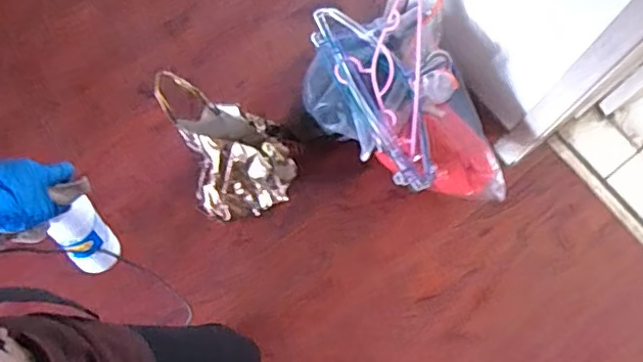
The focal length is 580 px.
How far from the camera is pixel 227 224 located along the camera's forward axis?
4.860 feet

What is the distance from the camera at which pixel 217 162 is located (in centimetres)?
138.1

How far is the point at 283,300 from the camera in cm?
144.5

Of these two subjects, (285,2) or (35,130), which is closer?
(35,130)

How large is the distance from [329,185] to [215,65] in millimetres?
501

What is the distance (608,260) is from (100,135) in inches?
54.00

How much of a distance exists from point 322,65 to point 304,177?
0.332 m

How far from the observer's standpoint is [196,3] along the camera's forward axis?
1.706m

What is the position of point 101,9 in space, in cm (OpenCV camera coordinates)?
(-65.1, -50.7, 171.6)

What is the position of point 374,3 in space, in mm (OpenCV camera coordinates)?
(161, -539, 1778)

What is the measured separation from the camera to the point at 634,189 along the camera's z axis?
1556 mm

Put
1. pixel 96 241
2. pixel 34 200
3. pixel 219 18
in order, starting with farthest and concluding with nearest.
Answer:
1. pixel 219 18
2. pixel 96 241
3. pixel 34 200

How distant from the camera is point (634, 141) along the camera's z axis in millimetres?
1621

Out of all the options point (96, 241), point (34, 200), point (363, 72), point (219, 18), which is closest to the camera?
point (34, 200)

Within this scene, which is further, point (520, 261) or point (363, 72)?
point (520, 261)

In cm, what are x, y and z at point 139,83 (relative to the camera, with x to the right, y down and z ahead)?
(-49.2, -26.4, 156.5)

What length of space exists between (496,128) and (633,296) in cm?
54.7

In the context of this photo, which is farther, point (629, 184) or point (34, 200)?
point (629, 184)

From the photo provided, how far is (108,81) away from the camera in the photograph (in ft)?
5.162

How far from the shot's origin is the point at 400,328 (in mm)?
1438

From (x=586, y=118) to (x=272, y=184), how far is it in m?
0.882

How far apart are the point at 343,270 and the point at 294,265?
0.125m

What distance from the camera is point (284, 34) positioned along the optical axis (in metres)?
1.685
